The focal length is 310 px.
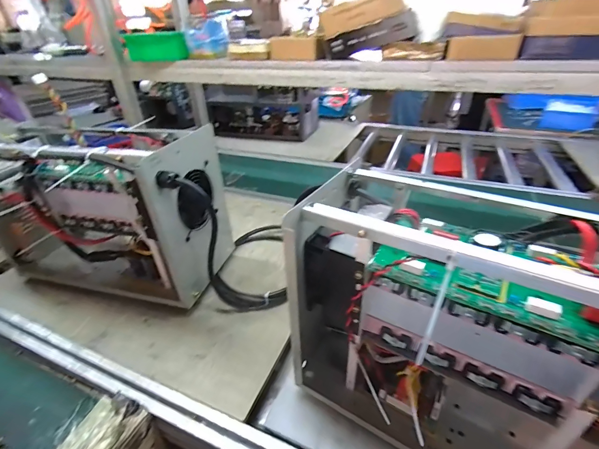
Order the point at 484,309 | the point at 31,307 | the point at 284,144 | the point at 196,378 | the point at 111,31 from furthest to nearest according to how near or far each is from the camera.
1. the point at 284,144
2. the point at 111,31
3. the point at 31,307
4. the point at 196,378
5. the point at 484,309

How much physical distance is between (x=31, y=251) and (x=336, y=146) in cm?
123.3

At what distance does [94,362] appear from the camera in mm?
530

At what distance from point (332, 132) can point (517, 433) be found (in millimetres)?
1471

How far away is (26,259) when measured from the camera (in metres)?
0.73

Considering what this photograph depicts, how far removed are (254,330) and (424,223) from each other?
0.36 meters

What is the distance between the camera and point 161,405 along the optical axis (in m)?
0.47

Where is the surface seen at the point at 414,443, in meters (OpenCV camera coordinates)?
(0.150, 0.286, 0.406)

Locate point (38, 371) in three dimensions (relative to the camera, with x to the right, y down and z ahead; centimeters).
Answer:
(-43.7, 24.7, 52.1)

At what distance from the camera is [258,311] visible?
61.0cm

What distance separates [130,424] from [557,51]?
3.268ft

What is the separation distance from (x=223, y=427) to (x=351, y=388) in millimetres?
193

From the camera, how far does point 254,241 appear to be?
82.0 centimetres

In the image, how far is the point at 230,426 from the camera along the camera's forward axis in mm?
446

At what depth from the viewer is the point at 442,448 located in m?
0.40

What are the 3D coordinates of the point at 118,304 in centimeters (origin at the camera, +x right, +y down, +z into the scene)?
(-37.6, 16.6, 64.7)

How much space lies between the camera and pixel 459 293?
0.29m

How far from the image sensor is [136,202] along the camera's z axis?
538 millimetres

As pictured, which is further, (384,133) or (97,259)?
(384,133)

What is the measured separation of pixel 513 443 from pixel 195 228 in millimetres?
565

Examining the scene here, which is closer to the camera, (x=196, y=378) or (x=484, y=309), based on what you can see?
(x=484, y=309)

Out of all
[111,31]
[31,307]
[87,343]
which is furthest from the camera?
[111,31]

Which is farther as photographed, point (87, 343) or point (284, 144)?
point (284, 144)
